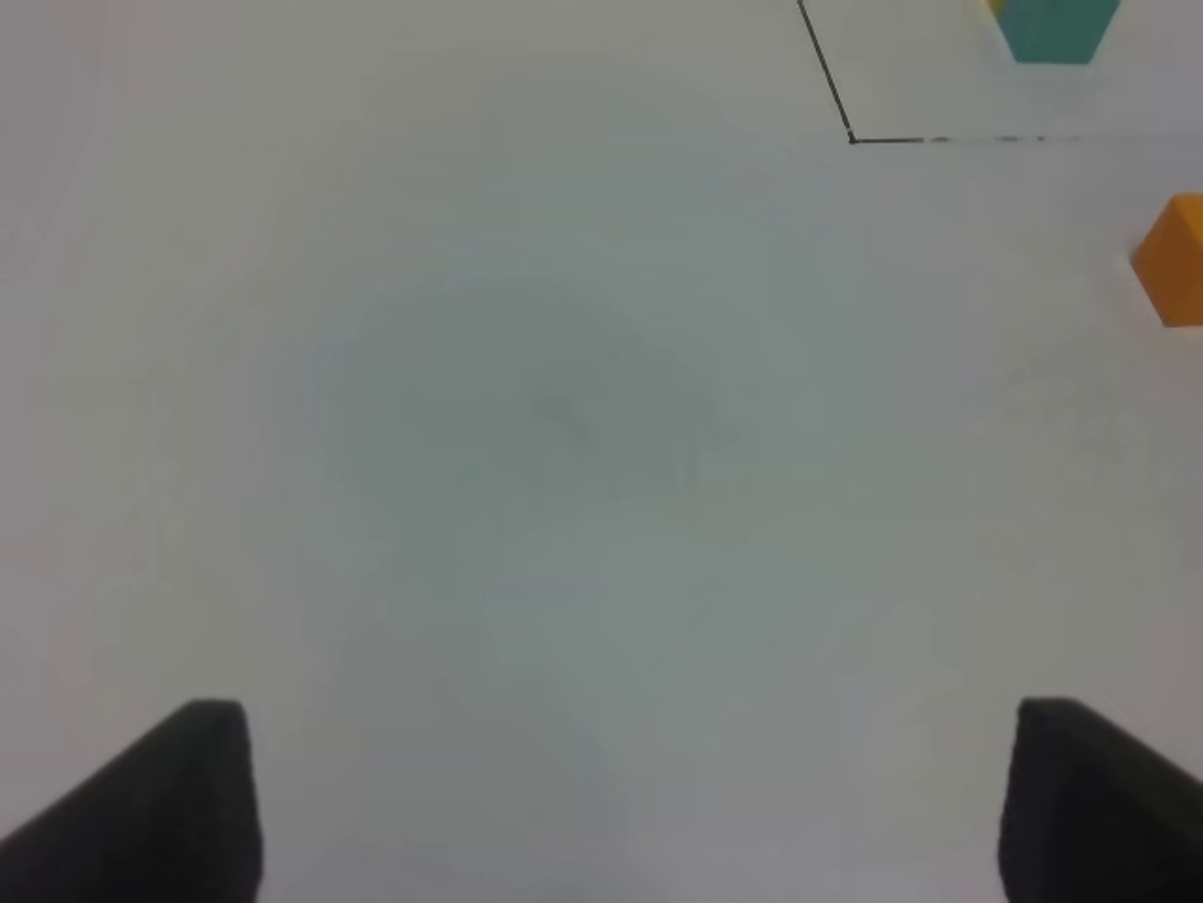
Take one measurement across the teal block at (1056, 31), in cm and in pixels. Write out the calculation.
True size ≈ 5.0 cm
Edges: (1002, 31), (1106, 31)
Size in pixels = 1106 - 1002 = 104 px
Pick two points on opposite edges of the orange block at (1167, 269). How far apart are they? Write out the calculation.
True size ≈ 4.9 cm
Edges: (1167, 207), (1167, 324)
Size in pixels = 324 - 207 = 117 px
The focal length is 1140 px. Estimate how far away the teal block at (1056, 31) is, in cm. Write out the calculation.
Distance from the camera = focal length * true size / size in pixels = 1140 * 5.0 / 104 = 54.8 cm
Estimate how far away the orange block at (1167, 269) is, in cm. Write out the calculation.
Distance from the camera = focal length * true size / size in pixels = 1140 * 4.9 / 117 = 47.7 cm
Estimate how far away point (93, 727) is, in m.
0.348
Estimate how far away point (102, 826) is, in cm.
9.2
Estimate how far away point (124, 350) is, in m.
0.430
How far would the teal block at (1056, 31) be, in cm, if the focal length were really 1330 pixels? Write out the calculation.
Distance from the camera = focal length * true size / size in pixels = 1330 * 5.0 / 104 = 63.9 cm
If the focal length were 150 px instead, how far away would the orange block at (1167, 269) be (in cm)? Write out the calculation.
Distance from the camera = focal length * true size / size in pixels = 150 * 4.9 / 117 = 6.3 cm
